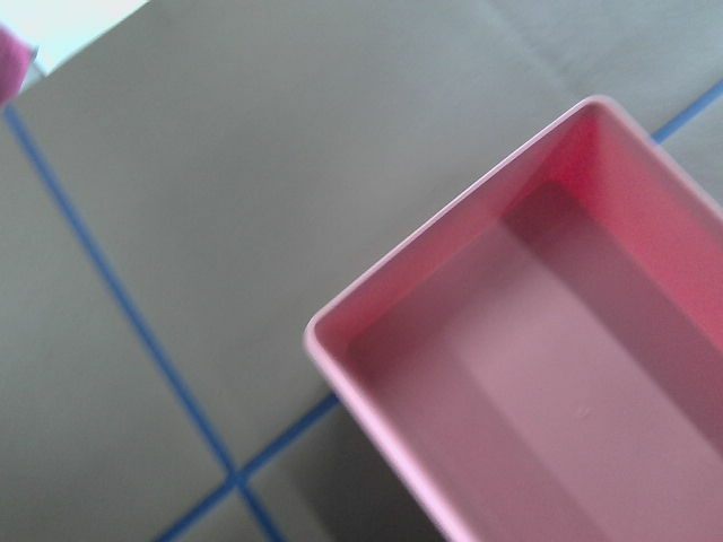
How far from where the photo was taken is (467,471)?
385 mm

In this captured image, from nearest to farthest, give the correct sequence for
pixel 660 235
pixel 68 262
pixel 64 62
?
pixel 660 235 → pixel 68 262 → pixel 64 62

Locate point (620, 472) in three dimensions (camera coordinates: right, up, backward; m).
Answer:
(0.186, -0.143, -0.377)

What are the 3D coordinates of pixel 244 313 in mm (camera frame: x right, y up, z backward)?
(-96, -32, -428)

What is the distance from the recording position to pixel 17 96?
1.602 ft

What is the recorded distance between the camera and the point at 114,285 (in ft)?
1.450

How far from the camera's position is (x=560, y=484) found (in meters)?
0.379

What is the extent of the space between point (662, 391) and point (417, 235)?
22.5 cm

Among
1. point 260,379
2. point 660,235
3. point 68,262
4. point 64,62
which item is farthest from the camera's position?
point 64,62

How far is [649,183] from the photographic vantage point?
35.1 cm

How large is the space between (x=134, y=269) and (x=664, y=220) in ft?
1.343

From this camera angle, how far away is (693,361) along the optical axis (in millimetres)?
389

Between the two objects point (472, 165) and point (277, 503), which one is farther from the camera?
point (472, 165)

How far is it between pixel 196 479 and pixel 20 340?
0.628 feet

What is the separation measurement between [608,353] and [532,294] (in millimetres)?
70

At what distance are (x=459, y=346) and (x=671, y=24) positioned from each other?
1.098 feet

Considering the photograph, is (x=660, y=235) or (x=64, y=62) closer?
(x=660, y=235)

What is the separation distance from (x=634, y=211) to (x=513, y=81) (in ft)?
0.508

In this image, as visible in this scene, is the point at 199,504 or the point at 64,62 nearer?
the point at 199,504

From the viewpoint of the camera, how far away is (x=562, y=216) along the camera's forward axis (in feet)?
1.378

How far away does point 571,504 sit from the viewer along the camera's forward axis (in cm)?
37.5

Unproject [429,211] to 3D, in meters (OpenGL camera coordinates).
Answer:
(0.056, 0.052, -0.434)

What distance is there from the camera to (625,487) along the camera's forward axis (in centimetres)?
37.5
